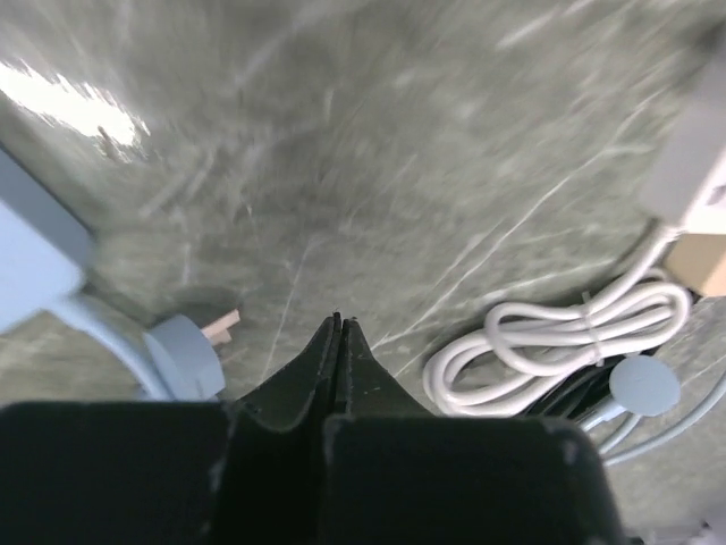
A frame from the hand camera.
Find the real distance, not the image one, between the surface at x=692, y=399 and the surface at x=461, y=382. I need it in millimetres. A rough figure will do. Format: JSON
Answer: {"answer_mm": 294}
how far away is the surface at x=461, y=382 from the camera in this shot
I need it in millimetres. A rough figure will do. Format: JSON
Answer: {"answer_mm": 265}
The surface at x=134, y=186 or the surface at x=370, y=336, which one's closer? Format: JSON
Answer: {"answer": "surface at x=134, y=186"}
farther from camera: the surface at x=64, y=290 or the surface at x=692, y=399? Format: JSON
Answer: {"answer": "surface at x=692, y=399"}
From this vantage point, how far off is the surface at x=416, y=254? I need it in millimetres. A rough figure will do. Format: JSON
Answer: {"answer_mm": 214}
